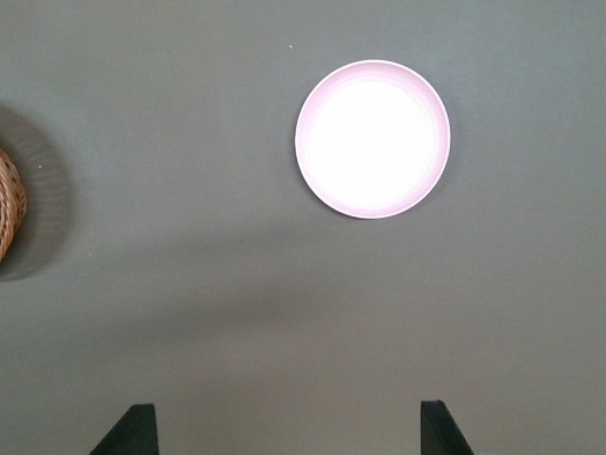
I'm curious how wide the pink plate is. About 19.8 cm, judging by the image.
need distance the pink plate at [374, 123] to the basket at [4, 191] 47.1 cm
